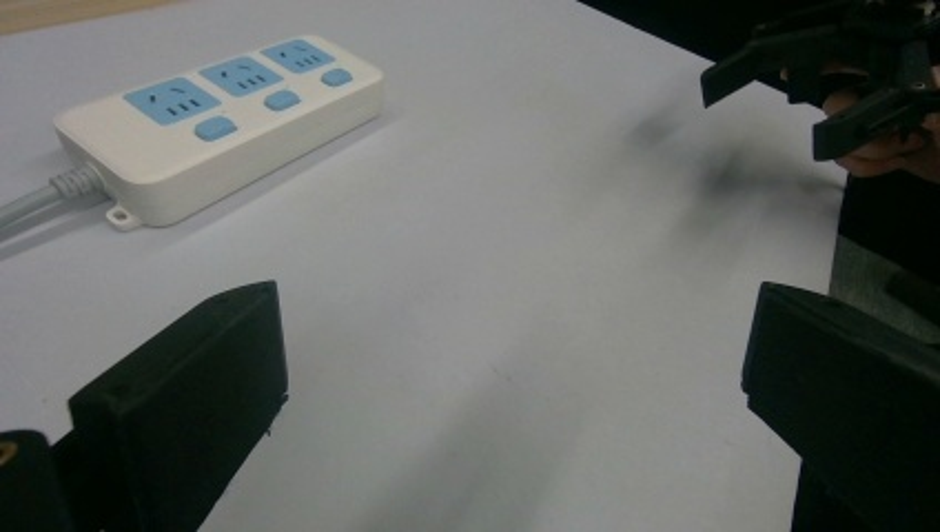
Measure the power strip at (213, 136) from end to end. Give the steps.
Real size ≈ 16.0 cm
Edges: (98, 173), (381, 84)
Apparent size = √((381 − 98)² + (173 − 84)²) = 297 px
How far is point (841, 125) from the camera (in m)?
0.236
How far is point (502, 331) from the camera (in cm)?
23.4
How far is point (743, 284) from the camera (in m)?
0.294
